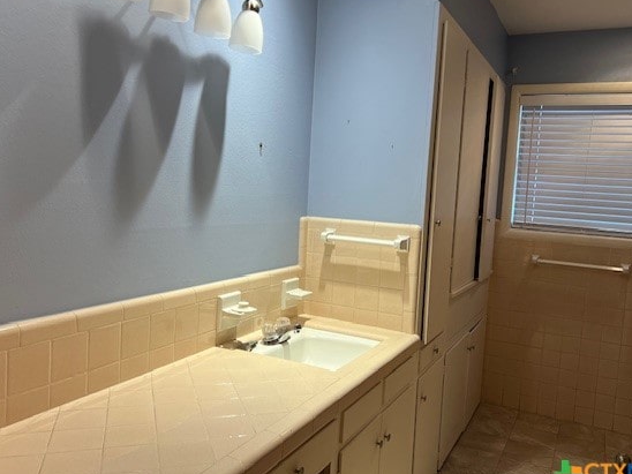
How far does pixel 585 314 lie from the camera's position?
3.56 meters

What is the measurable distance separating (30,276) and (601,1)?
3140mm

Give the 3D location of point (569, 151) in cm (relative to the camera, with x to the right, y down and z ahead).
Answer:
(168, -57, 358)

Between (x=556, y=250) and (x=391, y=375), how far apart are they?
2.11 metres

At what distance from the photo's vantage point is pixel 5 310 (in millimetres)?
1268

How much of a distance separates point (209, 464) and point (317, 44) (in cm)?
189

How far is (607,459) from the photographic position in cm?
313

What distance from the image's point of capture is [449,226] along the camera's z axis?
2566 millimetres

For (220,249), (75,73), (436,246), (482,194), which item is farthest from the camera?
(482,194)

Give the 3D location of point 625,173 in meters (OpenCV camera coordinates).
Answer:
(1.97, -0.40, 3.43)

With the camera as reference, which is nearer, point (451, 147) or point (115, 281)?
point (115, 281)

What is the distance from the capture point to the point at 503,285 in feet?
12.3

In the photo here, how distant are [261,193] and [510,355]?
8.05ft

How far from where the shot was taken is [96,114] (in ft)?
4.74

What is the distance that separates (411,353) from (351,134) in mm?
982

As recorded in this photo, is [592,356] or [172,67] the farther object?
[592,356]

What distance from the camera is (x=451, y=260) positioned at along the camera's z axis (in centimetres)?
265

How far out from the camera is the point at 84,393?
146 cm

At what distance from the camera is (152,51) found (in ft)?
5.27

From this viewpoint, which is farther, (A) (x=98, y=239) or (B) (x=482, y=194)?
(B) (x=482, y=194)

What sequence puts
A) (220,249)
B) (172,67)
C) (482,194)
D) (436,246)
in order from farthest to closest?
1. (482,194)
2. (436,246)
3. (220,249)
4. (172,67)

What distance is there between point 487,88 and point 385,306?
1474 millimetres

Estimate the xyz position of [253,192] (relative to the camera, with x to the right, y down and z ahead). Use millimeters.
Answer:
(-246, -177, 2132)
